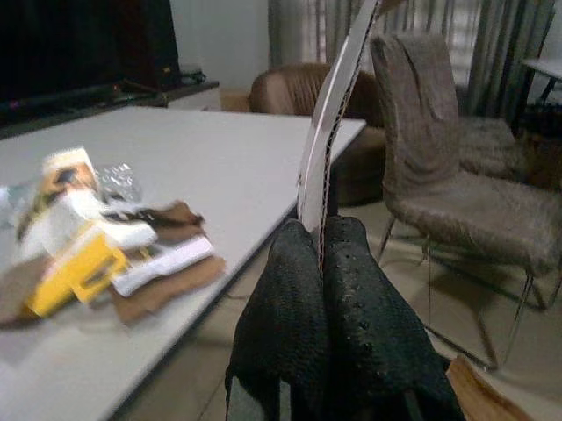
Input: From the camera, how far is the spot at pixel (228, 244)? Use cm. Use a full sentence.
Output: In this image, the depth of the spot at pixel (228, 244) is roughly 37.5 cm.
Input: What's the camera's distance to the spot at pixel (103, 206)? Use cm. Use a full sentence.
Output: The distance between the lens and the spot at pixel (103, 206) is 32.4 cm.
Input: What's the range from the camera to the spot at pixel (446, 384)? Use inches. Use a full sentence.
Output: The distance between the lens and the spot at pixel (446, 384) is 2.4 in.
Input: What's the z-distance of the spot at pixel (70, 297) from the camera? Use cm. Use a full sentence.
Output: In this image, the depth of the spot at pixel (70, 297) is roughly 30.6 cm.
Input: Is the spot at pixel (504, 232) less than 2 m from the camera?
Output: Yes
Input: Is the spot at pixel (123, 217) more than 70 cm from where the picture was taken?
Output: No
